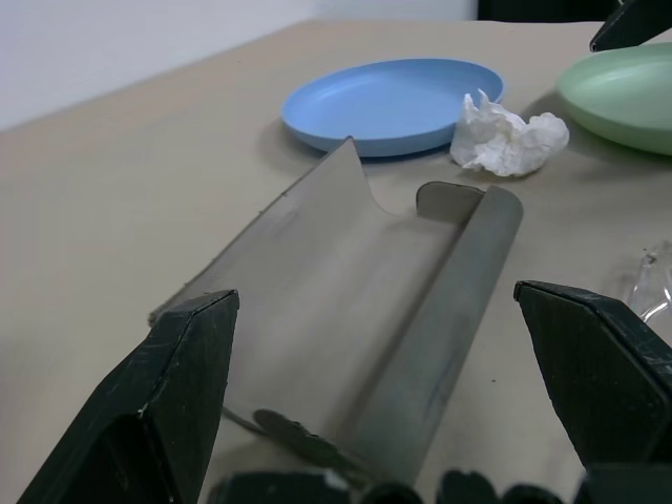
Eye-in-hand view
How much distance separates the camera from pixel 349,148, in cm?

Pixel 349,148 appears at a camera distance of 22.8 cm.

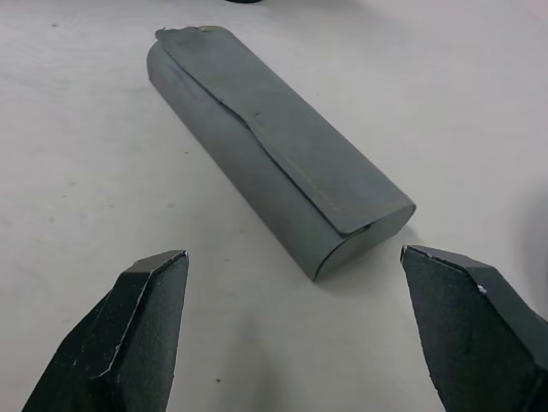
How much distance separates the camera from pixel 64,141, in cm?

Pixel 64,141 appears at a camera distance of 18.2 cm.

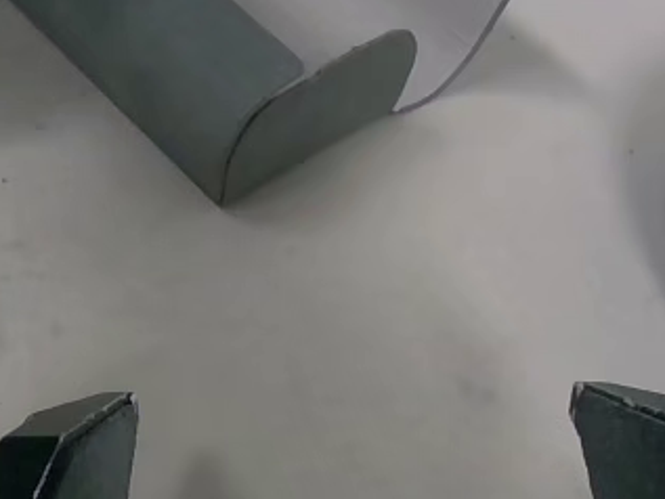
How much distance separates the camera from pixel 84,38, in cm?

Pixel 84,38 appears at a camera distance of 15.5 cm.

